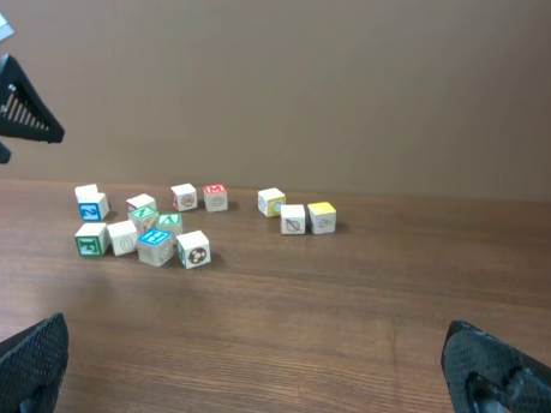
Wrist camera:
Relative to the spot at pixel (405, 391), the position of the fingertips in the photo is higher.
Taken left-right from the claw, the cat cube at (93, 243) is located 0.197 metres to the left.
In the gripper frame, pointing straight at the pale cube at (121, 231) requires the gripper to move down.
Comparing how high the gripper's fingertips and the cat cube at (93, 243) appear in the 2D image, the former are lower.
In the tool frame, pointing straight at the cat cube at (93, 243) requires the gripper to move down.
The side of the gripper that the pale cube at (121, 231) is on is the left.
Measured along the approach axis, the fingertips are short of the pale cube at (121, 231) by 0.335 metres.
